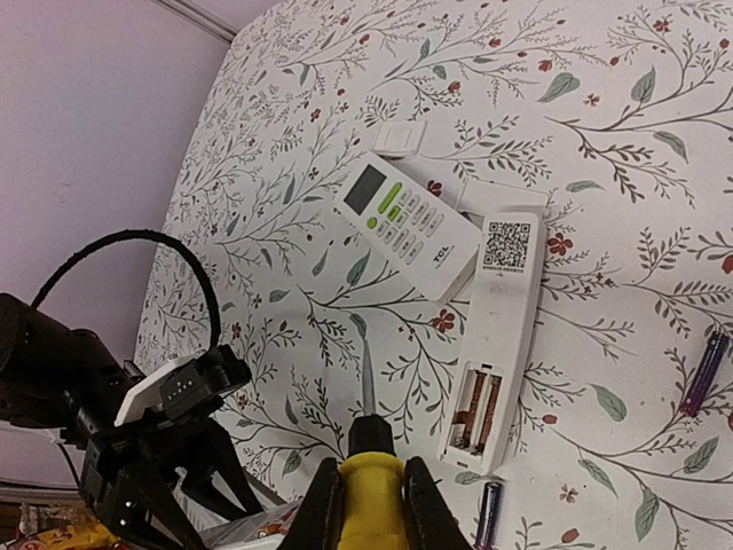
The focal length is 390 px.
| distance from camera to pixel (328, 230) (inches) | 13.5 |
| deeper of pixel (538, 282) and pixel (456, 303) | pixel (456, 303) |
| distant one of pixel (313, 50), pixel (45, 258) | pixel (45, 258) |
| viewer distance to pixel (294, 158) (inches) | 16.0 |
| pixel (68, 115)–pixel (313, 50) distance (inches) | 18.7 |
| Distance (pixel (538, 282), pixel (328, 230)) (inches) | 7.6 |
